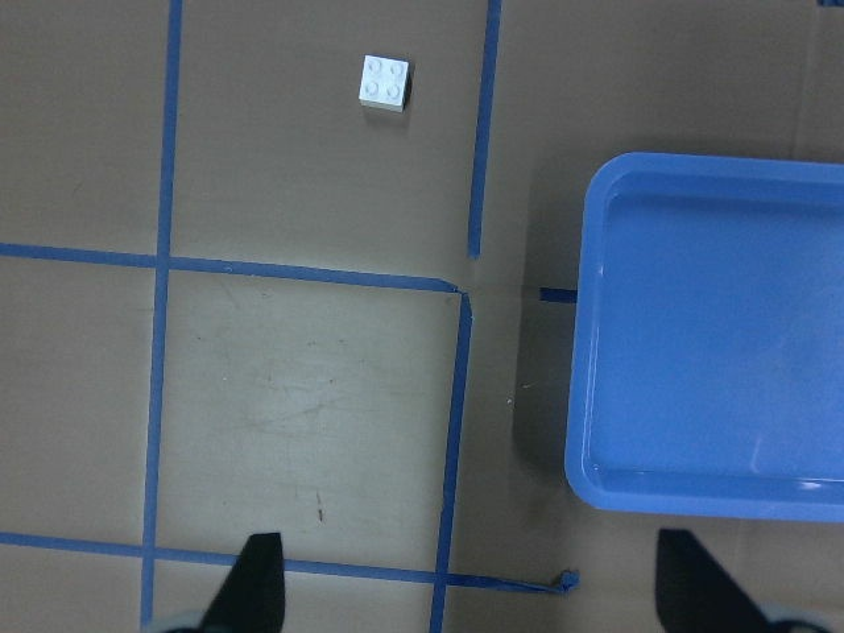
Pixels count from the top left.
Would a gripper starting at the right edge of the image have less or more risk of hitting the shallow blue plastic tray @ (707, 401) than one at the left edge? Format: JSON
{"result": "more"}

Is there more horizontal room between the shallow blue plastic tray @ (707, 401) and the right edge of the photo than between it and the left edge? Format: JSON
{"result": "no"}

